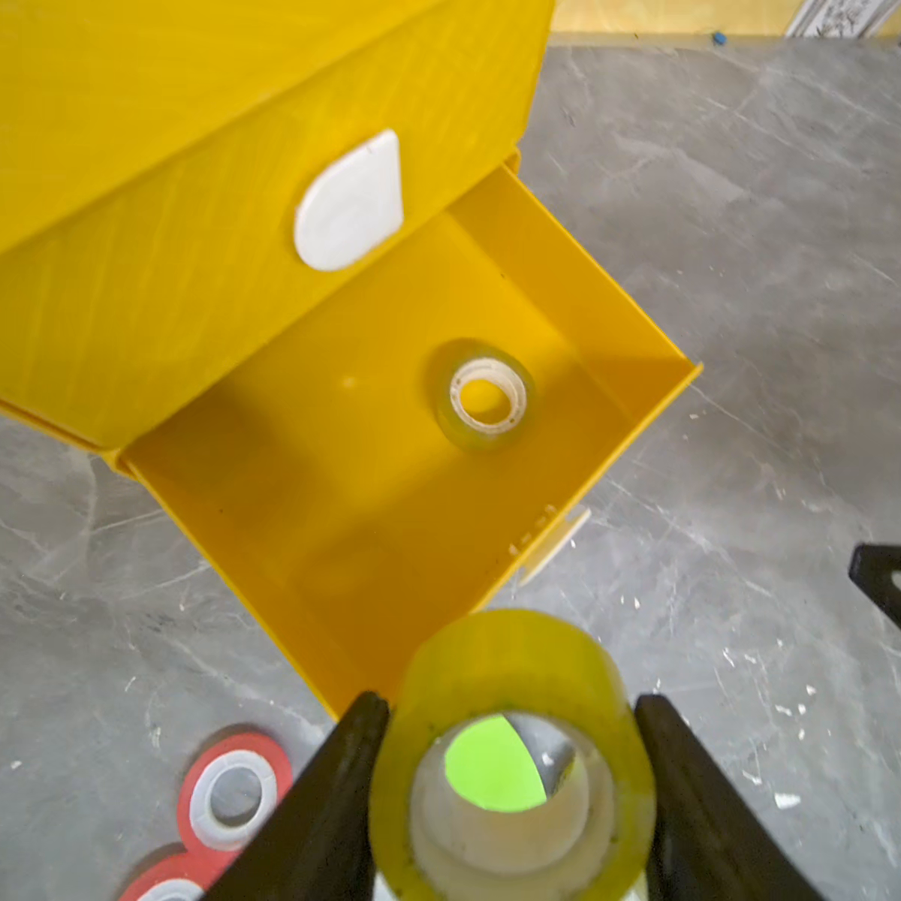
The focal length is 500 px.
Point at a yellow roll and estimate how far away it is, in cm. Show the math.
Location: (506, 661)
Edges: (378, 755), (646, 755)
Size in pixels = 646 − 378 = 268 px
Physical size ≈ 4.0 cm
Distance = focal length × physical size / size in pixels = 500 × 4.0 / 268 = 7.5 cm
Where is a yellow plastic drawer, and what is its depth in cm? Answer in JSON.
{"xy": [366, 530], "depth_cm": 22.6}
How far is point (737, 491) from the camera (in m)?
0.354
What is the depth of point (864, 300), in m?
0.425
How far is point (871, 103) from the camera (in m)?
0.504
